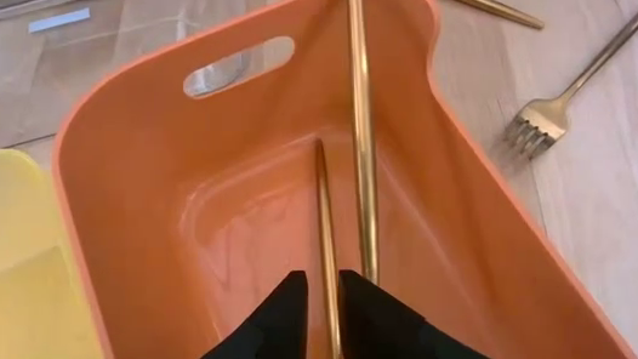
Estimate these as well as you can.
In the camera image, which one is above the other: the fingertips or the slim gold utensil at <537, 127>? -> The slim gold utensil at <537, 127>
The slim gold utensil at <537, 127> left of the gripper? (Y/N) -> N
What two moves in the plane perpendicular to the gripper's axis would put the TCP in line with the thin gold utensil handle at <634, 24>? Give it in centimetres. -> Right: 18.6 cm, then up: 8.3 cm
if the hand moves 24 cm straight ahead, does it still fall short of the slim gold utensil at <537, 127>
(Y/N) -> N
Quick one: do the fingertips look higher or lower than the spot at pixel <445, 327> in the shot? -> Higher
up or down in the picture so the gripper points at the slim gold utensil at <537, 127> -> Up
